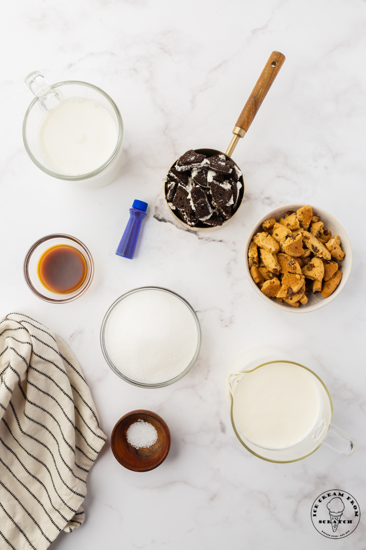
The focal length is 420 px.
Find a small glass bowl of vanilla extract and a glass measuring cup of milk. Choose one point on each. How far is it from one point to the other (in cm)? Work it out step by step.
Small glass bowl of vanilla extract: pixel (58, 268), depth ≈ 48.7 cm
Glass measuring cup of milk: pixel (284, 413), depth ≈ 41.8 cm
Difference in the image plane ≈ 28.4 cm
Depth difference = 48.7 - 41.8 = 6.9 cm
Total distance = √(difference in the image plane² + depth difference²) = √(28.4² + 6.9²) = 29.2 cm
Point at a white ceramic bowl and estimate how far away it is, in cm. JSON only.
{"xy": [344, 264], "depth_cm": 44.1}
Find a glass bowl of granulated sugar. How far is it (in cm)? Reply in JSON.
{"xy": [151, 337], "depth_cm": 44.8}
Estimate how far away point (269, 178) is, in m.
0.50
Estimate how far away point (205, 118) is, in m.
0.50
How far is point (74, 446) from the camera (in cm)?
46.9
